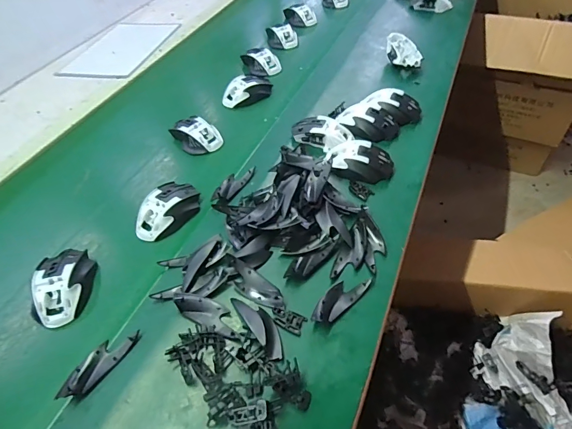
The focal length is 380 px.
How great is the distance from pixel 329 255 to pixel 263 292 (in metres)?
0.112

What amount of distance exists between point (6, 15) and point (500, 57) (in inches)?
51.46

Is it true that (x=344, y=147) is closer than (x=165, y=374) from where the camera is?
No

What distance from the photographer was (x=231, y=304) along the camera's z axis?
495 millimetres

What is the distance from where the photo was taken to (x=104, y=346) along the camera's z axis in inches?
18.20

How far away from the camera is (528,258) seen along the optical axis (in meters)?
0.933

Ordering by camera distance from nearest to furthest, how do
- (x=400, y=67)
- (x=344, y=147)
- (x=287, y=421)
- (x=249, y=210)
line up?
(x=287, y=421) < (x=249, y=210) < (x=344, y=147) < (x=400, y=67)

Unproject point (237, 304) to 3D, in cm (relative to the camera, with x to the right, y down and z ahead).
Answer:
(-6.2, 11.6, 49.2)

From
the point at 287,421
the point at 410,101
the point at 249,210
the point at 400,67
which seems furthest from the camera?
the point at 400,67

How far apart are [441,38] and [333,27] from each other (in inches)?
10.95

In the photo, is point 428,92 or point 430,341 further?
point 430,341

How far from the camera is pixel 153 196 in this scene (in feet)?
1.936

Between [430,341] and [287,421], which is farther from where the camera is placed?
[430,341]

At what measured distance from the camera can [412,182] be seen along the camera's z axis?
628 mm

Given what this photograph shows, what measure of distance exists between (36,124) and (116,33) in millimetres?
394

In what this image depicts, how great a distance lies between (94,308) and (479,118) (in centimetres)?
144.2

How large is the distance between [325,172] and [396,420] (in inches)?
21.48

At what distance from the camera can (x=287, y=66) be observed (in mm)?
887

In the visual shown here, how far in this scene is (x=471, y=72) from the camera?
134.1 cm

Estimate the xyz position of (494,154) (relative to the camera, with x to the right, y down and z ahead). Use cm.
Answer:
(83.8, -24.1, 153.6)

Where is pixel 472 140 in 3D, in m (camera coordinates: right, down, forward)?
(0.735, -0.293, 1.500)

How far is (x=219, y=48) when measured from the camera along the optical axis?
51.96 inches

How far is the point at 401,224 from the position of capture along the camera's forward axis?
0.571 m
